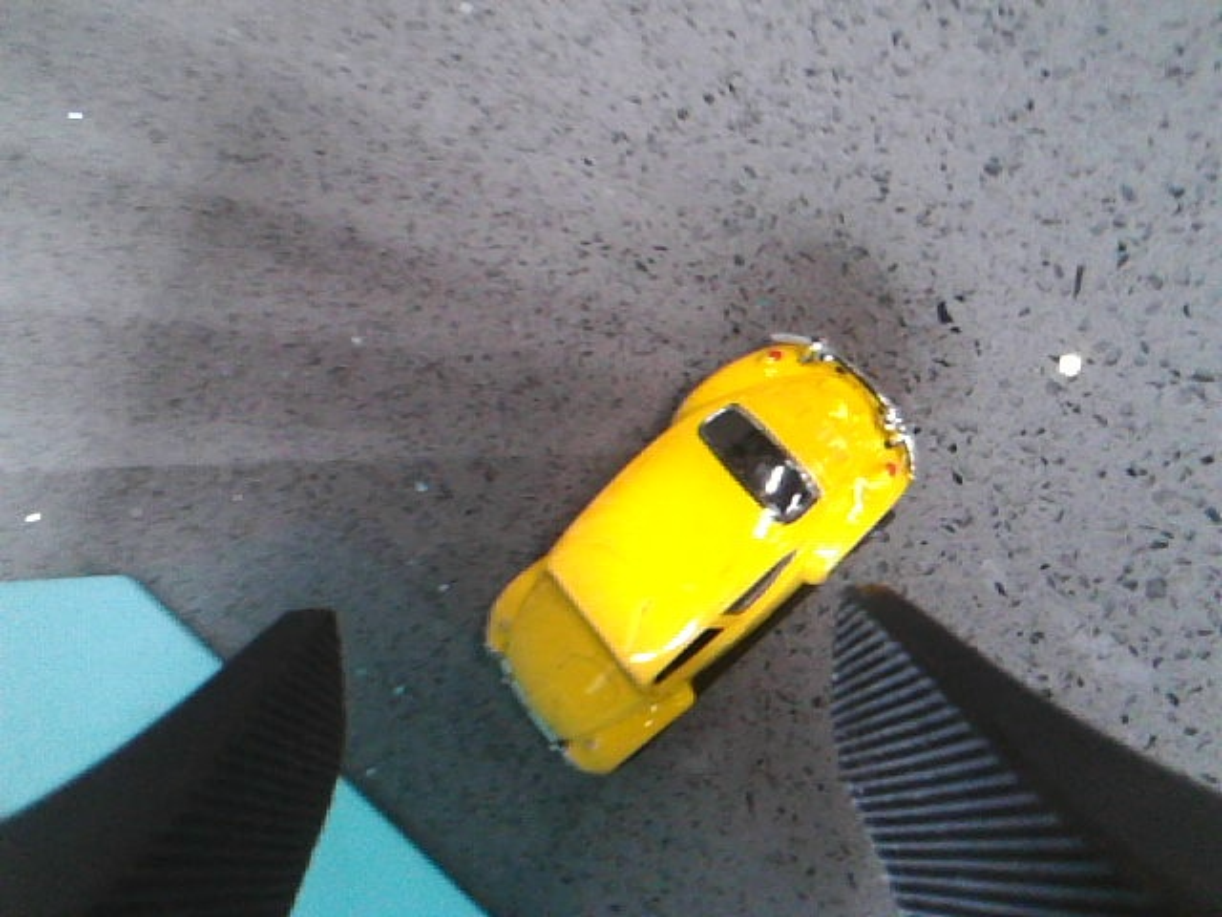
<question>The yellow beetle @ column 783, row 459 width? I need it in cm. Tell me briefly.</question>
<answer>Something like 4.3 cm.</answer>
<question>How far does the yellow beetle @ column 783, row 459 extend at its longest? I need it in cm. Tell me briefly.</question>
<answer>About 10.4 cm.</answer>
